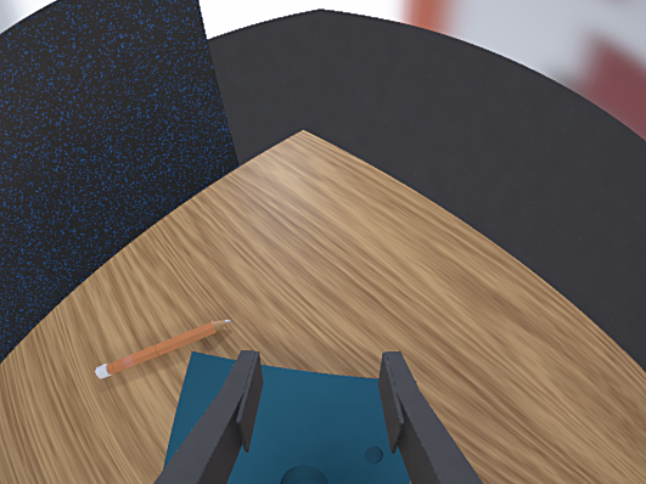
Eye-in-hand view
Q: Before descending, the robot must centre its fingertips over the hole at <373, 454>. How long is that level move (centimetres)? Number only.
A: 5
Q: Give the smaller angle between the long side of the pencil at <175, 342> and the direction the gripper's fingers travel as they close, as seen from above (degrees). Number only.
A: 26
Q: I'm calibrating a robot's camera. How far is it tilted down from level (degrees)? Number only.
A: 52
